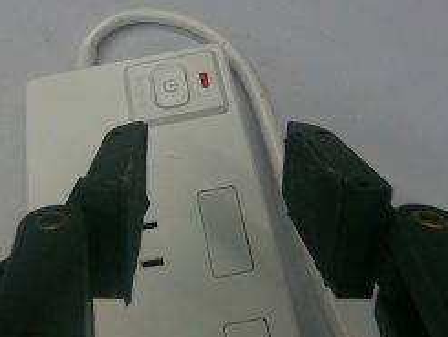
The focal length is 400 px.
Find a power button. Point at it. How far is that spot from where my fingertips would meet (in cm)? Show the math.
Where the fingertips would meet: pixel (211, 160), depth ≈ 11.2 cm
Power button: pixel (169, 76), depth ≈ 16.0 cm
Ahead = object depth - fingertip depth = 16.0 - 11.2 = 4.8 cm
Right of the fingertips ≈ -1.3 cm
Down from the fingertips ≈ -3.0 cm
Total distance = sqrt(ahead^2 + right^2 + down^2) = sqrt(4.8^2 + (-1.3)^2 + (-3.0)^2) = 5.8 cm
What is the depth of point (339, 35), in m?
0.192
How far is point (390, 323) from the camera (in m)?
0.068
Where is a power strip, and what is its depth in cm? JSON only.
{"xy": [211, 299], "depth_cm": 12.8}
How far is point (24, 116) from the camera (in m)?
0.188
